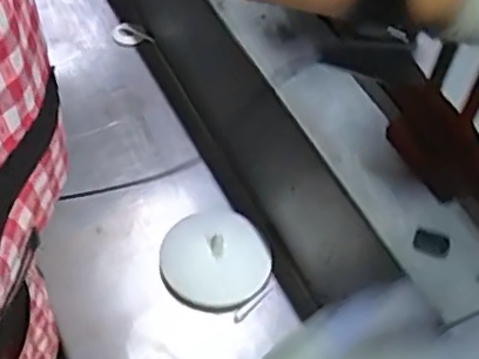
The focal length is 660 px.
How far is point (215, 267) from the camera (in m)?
0.73
